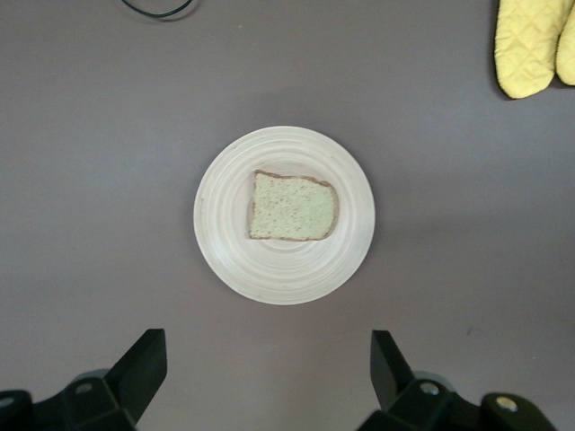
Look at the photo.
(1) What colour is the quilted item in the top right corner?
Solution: The quilted item is yellow.
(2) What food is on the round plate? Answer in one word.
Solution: Bread
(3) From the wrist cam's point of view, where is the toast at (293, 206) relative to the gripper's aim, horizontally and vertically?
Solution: The sideways and vertical offset from the gripper's axis to the toast at (293, 206) is 15 millimetres right and 46 millimetres up.
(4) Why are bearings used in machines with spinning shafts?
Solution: Bearings reduce friction and support the shaft so it can turn smoothly.
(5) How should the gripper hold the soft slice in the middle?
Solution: Gently, without squashing it.
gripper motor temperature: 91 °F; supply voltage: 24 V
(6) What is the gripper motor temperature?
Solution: 91 °F
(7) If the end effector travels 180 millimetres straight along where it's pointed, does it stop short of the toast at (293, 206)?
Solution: yes
